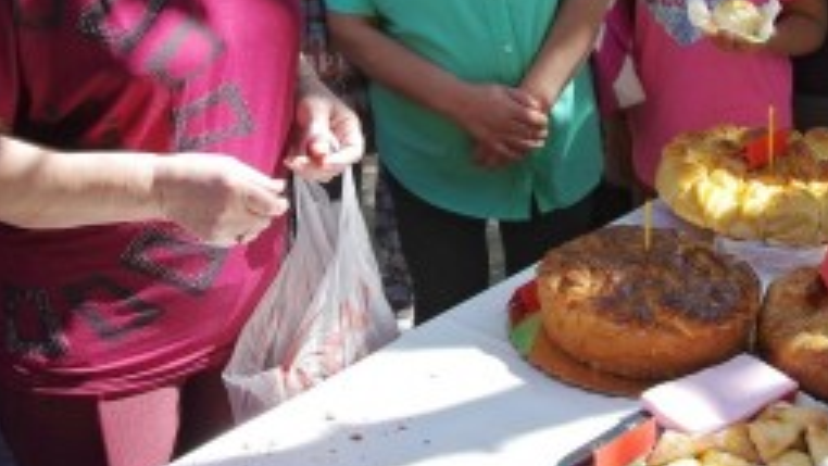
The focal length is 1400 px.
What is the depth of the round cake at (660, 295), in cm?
225.4
